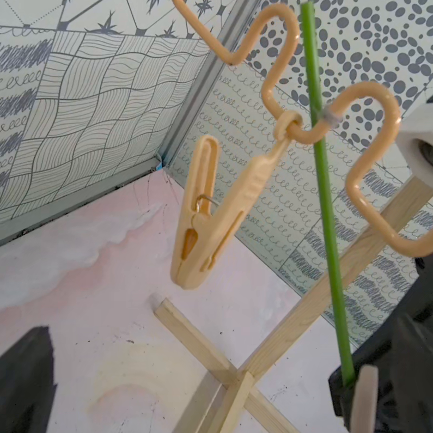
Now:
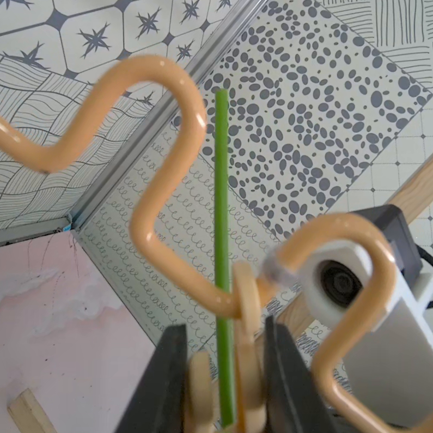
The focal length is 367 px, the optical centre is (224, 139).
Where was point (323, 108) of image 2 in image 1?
[391, 7]
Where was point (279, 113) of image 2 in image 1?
[343, 22]
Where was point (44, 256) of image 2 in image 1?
[148, 194]
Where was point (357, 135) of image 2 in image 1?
[432, 30]
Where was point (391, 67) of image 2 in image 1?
out of view
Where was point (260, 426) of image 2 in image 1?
moved
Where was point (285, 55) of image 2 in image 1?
out of view
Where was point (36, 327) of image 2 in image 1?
[157, 251]
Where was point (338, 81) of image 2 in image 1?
out of view
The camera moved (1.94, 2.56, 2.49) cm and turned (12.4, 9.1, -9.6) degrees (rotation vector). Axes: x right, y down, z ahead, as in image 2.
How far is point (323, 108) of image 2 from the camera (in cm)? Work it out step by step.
Match in image 1: (391, 7)
Lens distortion: small, but non-square pixels can throw off triangulation
Depth by eye ≈ 64.2 cm
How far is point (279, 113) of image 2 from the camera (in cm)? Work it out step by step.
Match in image 1: (343, 22)
Lens distortion: small, but non-square pixels can throw off triangulation
Depth by eye ≈ 66.5 cm
